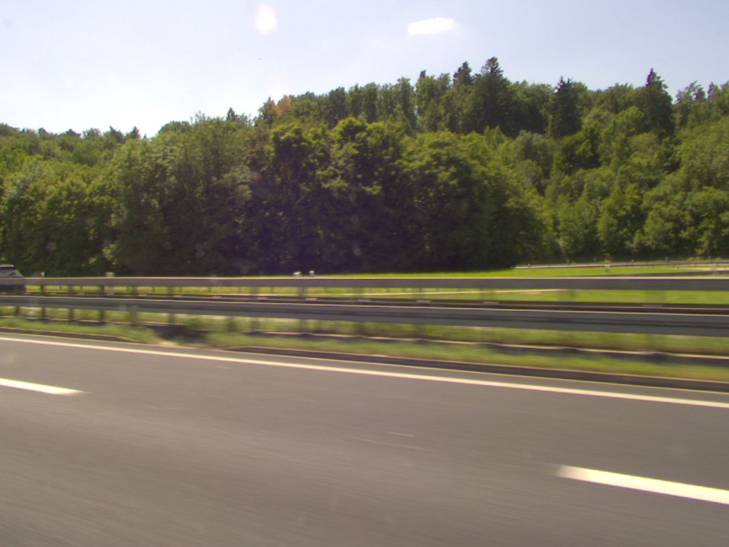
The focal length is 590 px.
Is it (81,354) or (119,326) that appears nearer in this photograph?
(81,354)

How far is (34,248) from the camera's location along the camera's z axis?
59408 mm

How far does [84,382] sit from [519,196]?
65844 mm

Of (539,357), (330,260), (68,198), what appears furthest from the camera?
(68,198)

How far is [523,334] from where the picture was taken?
1137 cm

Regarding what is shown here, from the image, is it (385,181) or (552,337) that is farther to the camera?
(385,181)

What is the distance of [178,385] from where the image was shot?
813cm

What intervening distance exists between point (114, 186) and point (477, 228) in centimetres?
3594

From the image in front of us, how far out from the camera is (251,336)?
13.1m

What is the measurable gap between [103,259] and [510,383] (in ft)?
179

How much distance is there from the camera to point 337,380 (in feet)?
28.7

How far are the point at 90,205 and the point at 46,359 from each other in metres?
54.3

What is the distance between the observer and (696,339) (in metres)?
10.3

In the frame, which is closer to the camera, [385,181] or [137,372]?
[137,372]

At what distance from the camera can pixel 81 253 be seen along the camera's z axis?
2274 inches

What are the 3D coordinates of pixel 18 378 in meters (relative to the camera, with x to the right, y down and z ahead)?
(-5.06, 1.48, 8.26)

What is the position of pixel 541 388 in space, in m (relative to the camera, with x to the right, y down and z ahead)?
(2.42, 1.51, 8.47)

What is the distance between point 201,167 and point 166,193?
171 inches

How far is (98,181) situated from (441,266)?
36656 millimetres

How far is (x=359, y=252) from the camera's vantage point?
56382 millimetres

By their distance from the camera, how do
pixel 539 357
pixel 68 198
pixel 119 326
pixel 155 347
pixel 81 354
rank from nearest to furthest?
pixel 539 357 < pixel 81 354 < pixel 155 347 < pixel 119 326 < pixel 68 198

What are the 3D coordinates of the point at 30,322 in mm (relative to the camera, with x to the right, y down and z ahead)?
(-9397, 1331, 15909)

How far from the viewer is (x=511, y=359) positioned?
9.96 m
